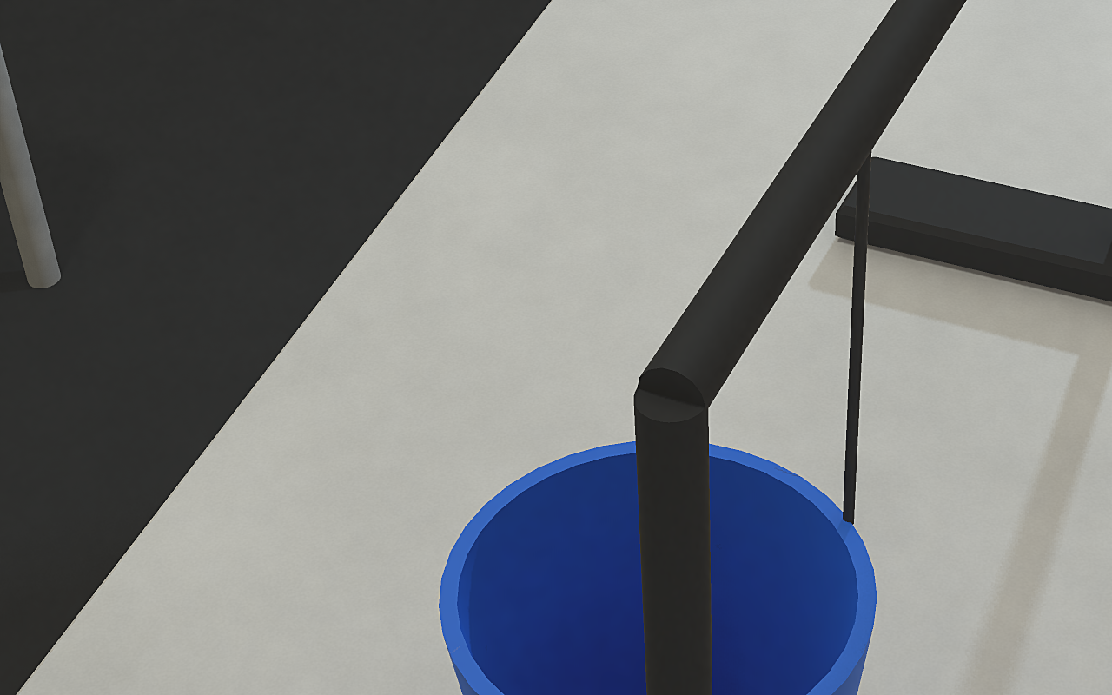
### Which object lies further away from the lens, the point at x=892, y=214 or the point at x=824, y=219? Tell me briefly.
The point at x=892, y=214.

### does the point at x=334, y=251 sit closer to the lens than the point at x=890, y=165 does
no

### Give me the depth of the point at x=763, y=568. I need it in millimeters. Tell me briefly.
375 mm, roughly.

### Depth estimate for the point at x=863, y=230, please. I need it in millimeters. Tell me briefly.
315 mm, roughly.

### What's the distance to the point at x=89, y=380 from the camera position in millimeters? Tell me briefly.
Close to 1687 mm.

